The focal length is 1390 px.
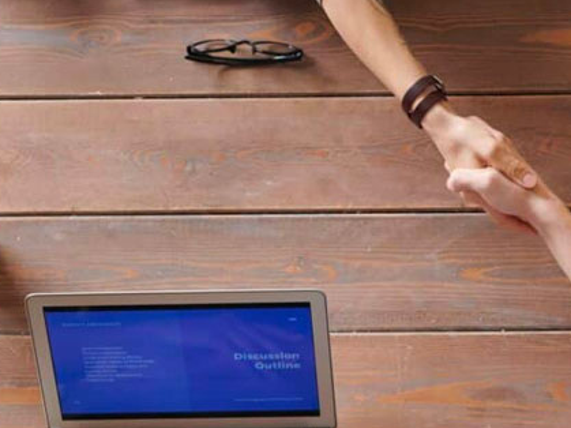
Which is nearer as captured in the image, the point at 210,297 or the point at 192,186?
the point at 210,297

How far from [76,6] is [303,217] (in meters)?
0.44

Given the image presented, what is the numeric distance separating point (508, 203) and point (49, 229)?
0.61 metres

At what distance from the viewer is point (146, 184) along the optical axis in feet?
6.20

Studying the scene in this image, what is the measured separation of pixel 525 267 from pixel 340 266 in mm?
241

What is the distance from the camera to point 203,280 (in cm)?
185

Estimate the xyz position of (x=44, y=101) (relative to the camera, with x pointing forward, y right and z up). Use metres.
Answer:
(1.94, -0.32, 0.15)

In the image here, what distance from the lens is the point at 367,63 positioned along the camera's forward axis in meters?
1.82

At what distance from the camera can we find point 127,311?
161 cm

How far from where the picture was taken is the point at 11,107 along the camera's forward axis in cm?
194

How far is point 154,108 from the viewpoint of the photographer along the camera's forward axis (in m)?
1.92

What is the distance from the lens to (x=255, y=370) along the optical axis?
1665 mm

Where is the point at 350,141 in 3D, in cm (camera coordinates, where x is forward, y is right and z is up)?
(186, 9, 10)

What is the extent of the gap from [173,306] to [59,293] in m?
0.16

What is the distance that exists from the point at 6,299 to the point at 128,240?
0.57ft

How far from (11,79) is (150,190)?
9.9 inches

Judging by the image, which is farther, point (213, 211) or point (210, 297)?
point (213, 211)

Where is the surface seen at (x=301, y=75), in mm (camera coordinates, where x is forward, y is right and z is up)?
(1892, 24, 187)

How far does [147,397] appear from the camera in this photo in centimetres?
172

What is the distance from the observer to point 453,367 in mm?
1776
